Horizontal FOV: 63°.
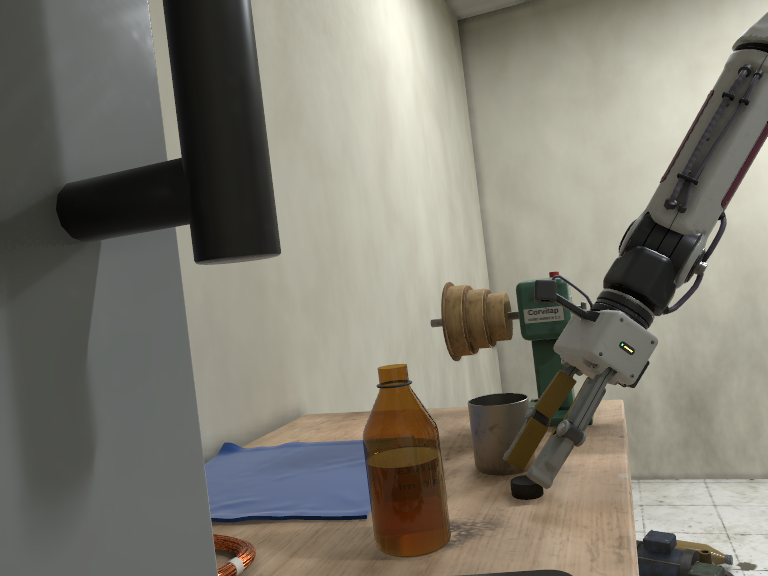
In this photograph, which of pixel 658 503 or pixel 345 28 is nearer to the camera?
pixel 345 28

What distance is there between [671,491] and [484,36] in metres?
2.469

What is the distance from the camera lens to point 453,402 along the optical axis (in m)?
2.420

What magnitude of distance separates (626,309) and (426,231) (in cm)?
168.0

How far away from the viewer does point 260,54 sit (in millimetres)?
1301

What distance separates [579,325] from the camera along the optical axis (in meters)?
0.707

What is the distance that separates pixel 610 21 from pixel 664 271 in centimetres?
288.8

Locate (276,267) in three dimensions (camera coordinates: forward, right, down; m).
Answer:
(1.264, -0.217, -0.041)

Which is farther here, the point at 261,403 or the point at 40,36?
the point at 261,403

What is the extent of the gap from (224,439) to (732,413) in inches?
109.42

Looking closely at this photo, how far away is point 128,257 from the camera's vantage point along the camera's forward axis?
19.3 centimetres

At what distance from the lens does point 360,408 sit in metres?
1.579

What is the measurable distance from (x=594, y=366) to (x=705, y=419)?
2796 millimetres

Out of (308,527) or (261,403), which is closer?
(308,527)

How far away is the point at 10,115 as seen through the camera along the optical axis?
0.160 metres

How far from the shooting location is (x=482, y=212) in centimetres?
337.1

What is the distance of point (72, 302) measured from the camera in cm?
17.2

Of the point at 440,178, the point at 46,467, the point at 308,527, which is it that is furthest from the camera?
the point at 440,178

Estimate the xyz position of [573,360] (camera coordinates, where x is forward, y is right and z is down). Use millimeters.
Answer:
(686, 208, 80)

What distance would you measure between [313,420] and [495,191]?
2.373 m

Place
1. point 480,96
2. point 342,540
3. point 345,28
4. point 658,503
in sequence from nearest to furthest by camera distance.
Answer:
point 342,540
point 345,28
point 658,503
point 480,96

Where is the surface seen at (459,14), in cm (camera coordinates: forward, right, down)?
(330.0, 39.8, -144.3)

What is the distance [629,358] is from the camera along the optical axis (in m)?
0.650
